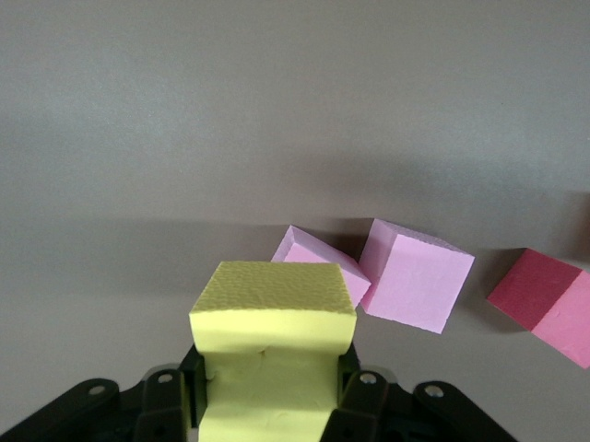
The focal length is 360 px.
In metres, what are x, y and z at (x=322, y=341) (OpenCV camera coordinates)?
(0.009, 0.042, 0.128)

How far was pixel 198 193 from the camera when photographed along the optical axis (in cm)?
29.2

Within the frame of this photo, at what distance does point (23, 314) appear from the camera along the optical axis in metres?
0.306

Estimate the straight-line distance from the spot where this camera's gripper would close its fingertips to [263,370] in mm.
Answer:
36

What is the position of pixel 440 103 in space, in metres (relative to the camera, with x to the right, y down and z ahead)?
(0.115, -0.098, 0.286)

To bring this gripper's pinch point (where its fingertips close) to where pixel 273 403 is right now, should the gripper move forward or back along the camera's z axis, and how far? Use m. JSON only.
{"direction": "back", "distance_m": 0.033}

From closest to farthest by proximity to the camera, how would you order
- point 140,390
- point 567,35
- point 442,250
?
point 140,390 → point 442,250 → point 567,35

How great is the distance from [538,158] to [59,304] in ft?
1.406

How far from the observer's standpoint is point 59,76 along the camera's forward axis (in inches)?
10.56

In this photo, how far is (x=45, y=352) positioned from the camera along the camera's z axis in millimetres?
314

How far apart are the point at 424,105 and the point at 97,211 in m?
0.279

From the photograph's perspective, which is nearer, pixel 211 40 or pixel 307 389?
pixel 307 389

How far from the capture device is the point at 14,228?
290mm

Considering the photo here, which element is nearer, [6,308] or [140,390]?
[140,390]

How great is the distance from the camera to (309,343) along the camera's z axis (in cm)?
12.8

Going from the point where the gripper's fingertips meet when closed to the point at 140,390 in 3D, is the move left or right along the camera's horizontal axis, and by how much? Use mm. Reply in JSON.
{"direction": "left", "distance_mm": 41}

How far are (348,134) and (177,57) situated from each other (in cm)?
14.4

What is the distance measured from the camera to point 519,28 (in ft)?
0.911

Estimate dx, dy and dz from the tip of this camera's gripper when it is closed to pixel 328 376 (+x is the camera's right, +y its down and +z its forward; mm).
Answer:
(22, -7, -34)

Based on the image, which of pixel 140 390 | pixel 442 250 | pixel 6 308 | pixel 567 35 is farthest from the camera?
pixel 6 308

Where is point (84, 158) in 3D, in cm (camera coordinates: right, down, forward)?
(-17.0, -5.3, 28.2)

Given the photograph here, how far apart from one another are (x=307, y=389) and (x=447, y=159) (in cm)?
23.5

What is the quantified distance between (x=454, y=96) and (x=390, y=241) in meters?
0.134

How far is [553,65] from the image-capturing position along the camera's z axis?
0.285 m

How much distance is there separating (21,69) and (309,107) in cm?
21.8

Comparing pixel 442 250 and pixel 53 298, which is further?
pixel 53 298

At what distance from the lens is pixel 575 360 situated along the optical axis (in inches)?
10.84
